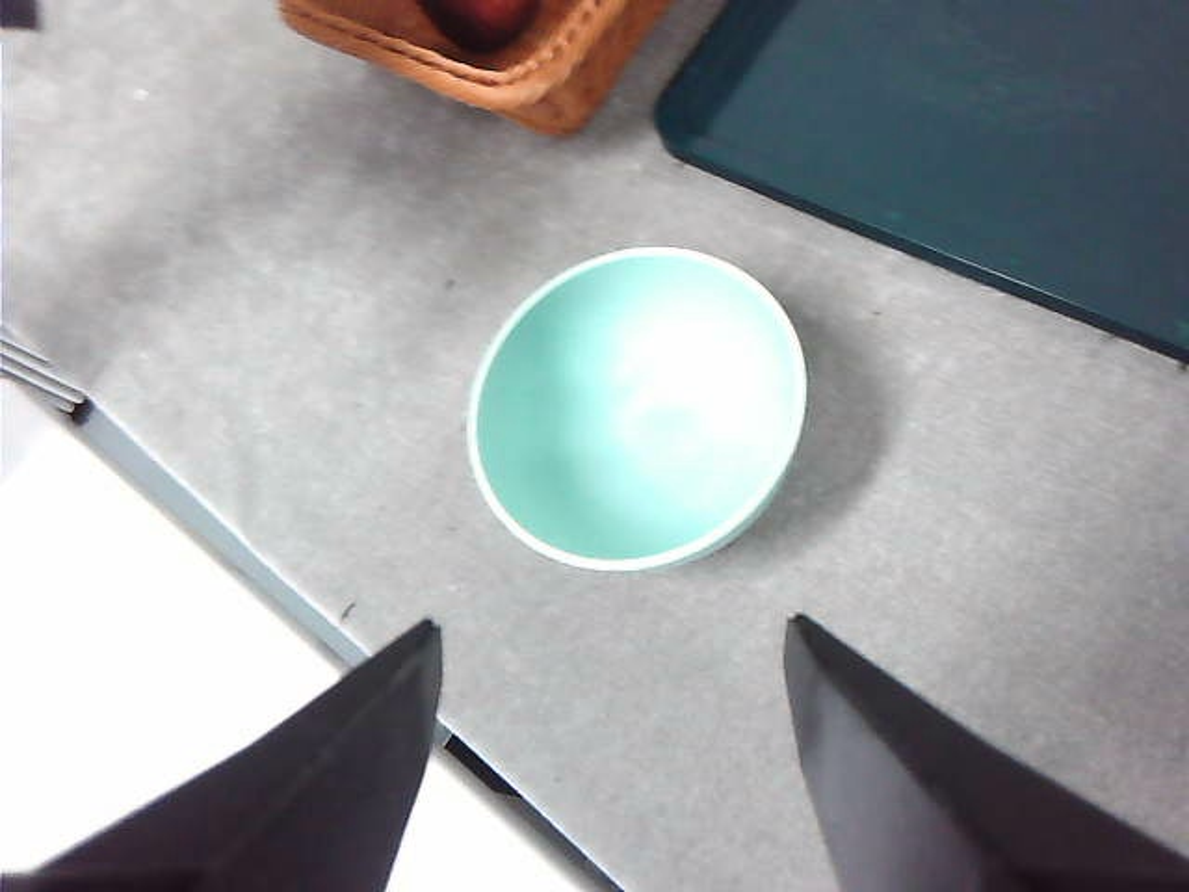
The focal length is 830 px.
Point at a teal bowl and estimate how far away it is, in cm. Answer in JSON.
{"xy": [634, 426], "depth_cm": 34.6}
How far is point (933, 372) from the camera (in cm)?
31.3
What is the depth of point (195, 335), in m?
0.44
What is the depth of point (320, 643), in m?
0.35
